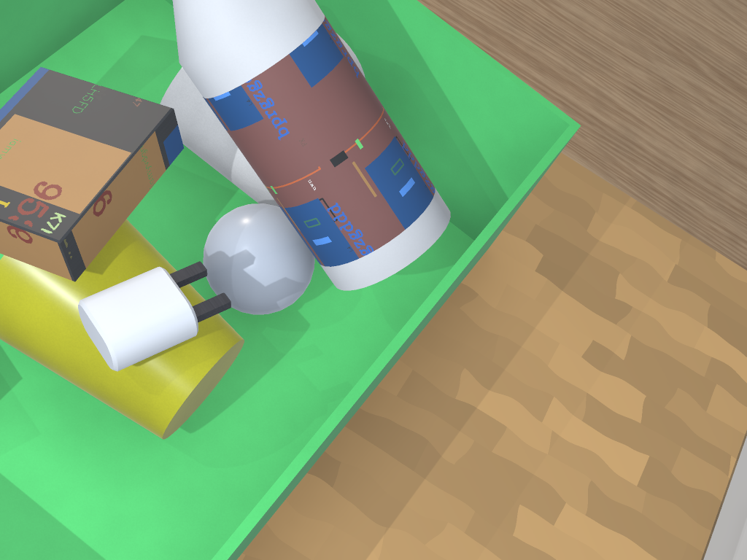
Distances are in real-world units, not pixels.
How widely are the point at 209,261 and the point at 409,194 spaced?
0.110 meters

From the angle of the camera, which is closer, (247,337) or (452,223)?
(247,337)

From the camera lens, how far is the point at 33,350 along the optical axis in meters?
0.594

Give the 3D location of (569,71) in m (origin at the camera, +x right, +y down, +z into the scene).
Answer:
(0.326, -0.348, 2.198)

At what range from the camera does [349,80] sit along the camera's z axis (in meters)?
0.602

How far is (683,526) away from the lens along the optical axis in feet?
2.339

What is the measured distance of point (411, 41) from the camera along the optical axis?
2.271ft

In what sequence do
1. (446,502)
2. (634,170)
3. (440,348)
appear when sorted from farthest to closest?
(634,170)
(440,348)
(446,502)

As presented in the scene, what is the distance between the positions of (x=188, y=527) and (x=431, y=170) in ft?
0.816

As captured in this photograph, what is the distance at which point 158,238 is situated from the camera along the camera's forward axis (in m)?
0.694

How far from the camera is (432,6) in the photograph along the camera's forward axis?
2.170 m

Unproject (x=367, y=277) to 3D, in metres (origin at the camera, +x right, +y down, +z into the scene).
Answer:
(-0.003, -0.001, 0.625)

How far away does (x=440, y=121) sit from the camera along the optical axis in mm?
717

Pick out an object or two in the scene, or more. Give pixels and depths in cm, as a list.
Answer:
- ball [257, 259]: 64.5 cm

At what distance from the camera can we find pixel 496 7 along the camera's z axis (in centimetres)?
221.9

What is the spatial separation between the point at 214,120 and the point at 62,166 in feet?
0.444

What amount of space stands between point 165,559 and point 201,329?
10.9cm

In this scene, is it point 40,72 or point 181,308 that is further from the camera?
point 40,72
